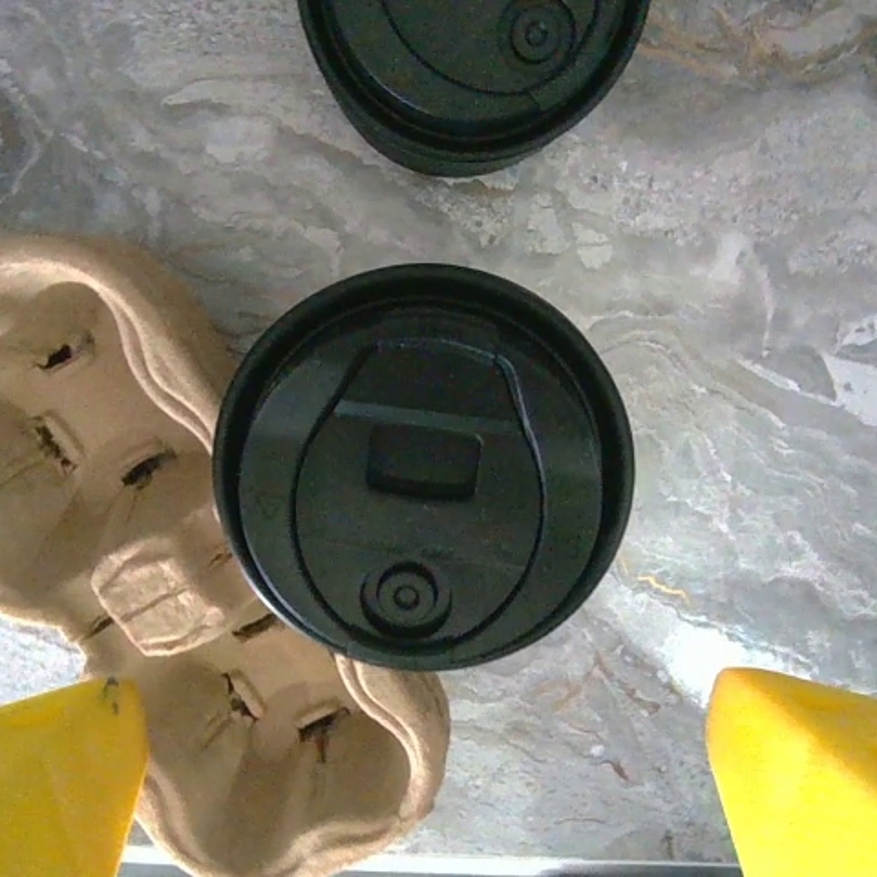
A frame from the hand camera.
How deep is the pulp two-cup carrier @ (52, 457) relative to the fingertips, in the gripper's pointing direction (m)? Just the number.
=> 0.144
tool tip to the black-lidded coffee cup @ (422, 466), distance please
Answer in m. Just the number.
=> 0.055
Quick one: is the pulp two-cup carrier @ (52, 457) leftward of the tool tip?
=> Yep.
